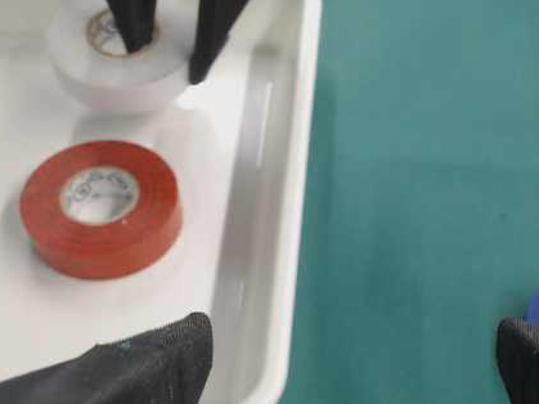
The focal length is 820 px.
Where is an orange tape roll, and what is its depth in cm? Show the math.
Location: (99, 202)
Edges: (23, 221), (177, 199)
Size in pixels = √((177 − 23)² + (221 − 199)²) = 156 px
Real size ≈ 7.2 cm
Distance from the camera = focal length × real size / size in pixels = 820 × 7.2 / 156 = 37.8 cm
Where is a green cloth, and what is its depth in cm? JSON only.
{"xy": [506, 139], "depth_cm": 45.5}
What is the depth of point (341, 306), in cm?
38.9
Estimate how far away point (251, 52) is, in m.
0.48
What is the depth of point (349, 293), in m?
0.39
